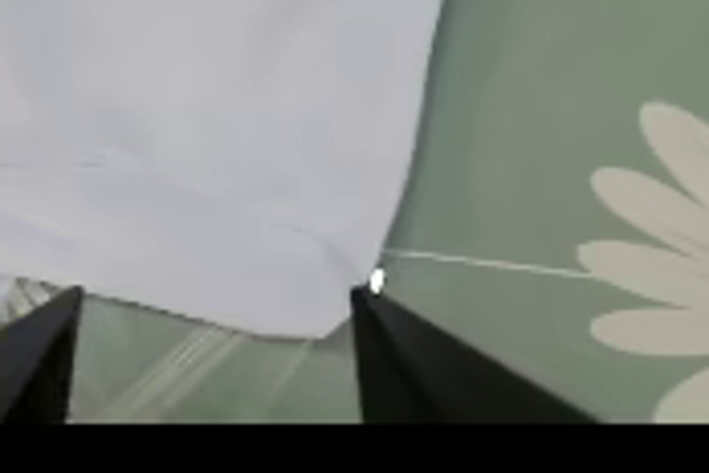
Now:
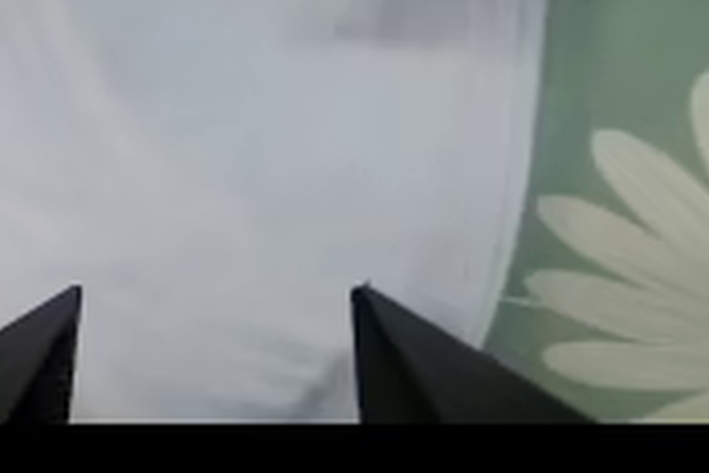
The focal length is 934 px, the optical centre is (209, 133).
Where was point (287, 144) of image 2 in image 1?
[370, 127]
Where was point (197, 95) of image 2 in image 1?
[292, 83]
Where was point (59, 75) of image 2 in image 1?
[167, 67]
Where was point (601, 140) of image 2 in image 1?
[652, 115]
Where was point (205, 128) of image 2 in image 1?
[297, 113]
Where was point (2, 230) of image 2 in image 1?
[92, 220]
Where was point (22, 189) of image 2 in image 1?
[118, 178]
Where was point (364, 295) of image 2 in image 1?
on the gripper
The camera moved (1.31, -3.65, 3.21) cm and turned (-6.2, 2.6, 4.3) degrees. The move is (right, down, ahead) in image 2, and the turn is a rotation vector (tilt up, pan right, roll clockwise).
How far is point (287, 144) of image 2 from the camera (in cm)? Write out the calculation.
Same point in image 1: (370, 127)
Lens distortion: small
Corrected for the turn = (370, 127) rotated by (6.2, -2.6, -4.3) degrees = (323, 15)
Parallax in y = 15 - 144 = -129 px
Pixels from centre = 15 - 133 = -118 px
Depth = (focal length × move down - pixels from centre × move ahead) / parallax = (934 × (-3.65) - (-118) × 3.21) / (-129) = (-3409.1 - (-378.78)) / (-129) = -3030.32 / (-129) = 23.5 cm
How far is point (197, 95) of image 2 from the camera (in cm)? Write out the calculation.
Same point in image 1: (292, 83)
Lens distortion: small
Corrected for the turn = (292, 83) rotated by (6.2, -2.6, -4.3) degrees = (242, -24)
Parallax in y = -24 - 95 = -119 px
Pixels from centre = -24 - 133 = -157 px
Depth = (focal length × move down - pixels from centre × move ahead) / parallax = (934 × (-3.65) - (-157) × 3.21) / (-119) = (-3409.1 - (-503.97)) / (-119) = -2905.13 / (-119) = 24.4 cm
